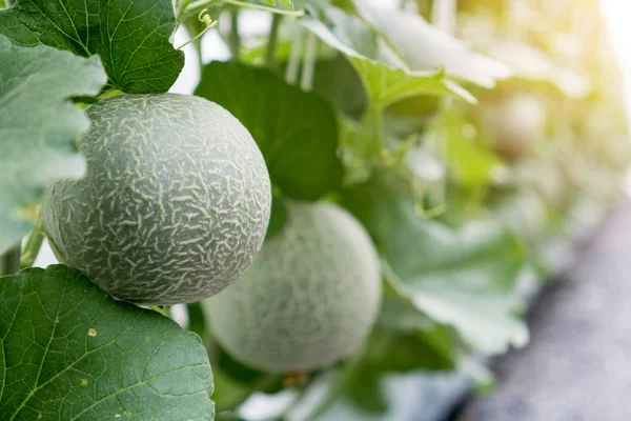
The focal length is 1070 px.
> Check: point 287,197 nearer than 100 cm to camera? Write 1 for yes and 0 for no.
1
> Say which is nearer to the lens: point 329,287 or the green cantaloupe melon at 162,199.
the green cantaloupe melon at 162,199
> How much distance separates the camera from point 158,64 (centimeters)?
about 61.1 cm
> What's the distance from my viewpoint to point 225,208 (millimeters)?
about 597 mm
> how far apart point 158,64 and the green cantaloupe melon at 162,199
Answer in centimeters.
about 8.1 cm
